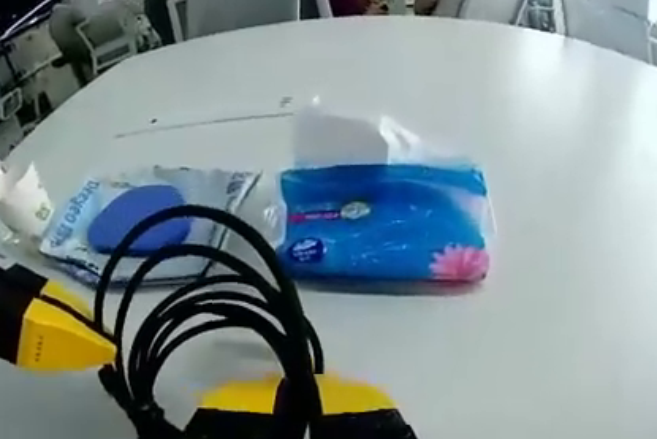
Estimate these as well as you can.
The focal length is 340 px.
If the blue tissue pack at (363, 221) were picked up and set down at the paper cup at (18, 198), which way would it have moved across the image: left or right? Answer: Left
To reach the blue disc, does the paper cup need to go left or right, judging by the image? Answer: Right
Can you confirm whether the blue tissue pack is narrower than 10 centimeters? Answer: Yes
